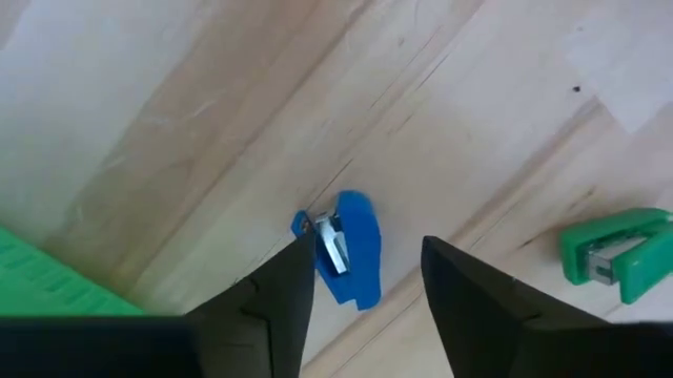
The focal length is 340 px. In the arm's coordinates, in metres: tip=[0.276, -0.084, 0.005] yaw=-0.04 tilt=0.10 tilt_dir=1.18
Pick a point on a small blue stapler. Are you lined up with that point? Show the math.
Small blue stapler: at (347, 250)
Where the gripper would land: (368, 245)
Offset right in the image ≈ -0.007 m
Offset up in the image ≈ -0.002 m
Image right, in the arm's axes = (cos(yaw), sin(yaw)) = (cos(-0.04), sin(-0.04)) = (0.999, -0.040)
Image up, in the arm's axes = (-sin(yaw), cos(yaw)) = (0.040, 0.999)
Move = offset right * image right + offset up * image up = -0.007 * (0.999, -0.040) + (-0.002) * (0.040, 0.999) = (-0.007, -0.002) m
Goal = tip + move = (0.276, -0.084) + (-0.007, -0.002) = (0.269, -0.086) m
Length of the move = sqrt((-0.007)^2 + (-0.002)^2) = 0.007 m
Lined up (within 0.02 m)? 0.007 < 0.02, so yes
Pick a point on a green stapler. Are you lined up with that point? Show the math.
Green stapler: at (616, 257)
Where the gripper would land: (368, 245)
Offset right in the image ≈ 0.077 m
Offset up in the image ≈ -0.002 m
Image right, in the arm's axes = (cos(yaw), sin(yaw)) = (cos(-0.04), sin(-0.04)) = (0.999, -0.040)
Image up, in the arm's axes = (-sin(yaw), cos(yaw)) = (0.040, 0.999)
Move = offset right * image right + offset up * image up = 0.077 * (0.999, -0.040) + (-0.002) * (0.040, 0.999) = (0.077, -0.005) m
Goal = tip + move = (0.276, -0.084) + (0.077, -0.005) = (0.353, -0.089) m
Length of the move = sqrt(0.077^2 + (-0.005)^2) = 0.077 m
Lined up (within 0.02 m)? 0.077 >= 0.02, so no
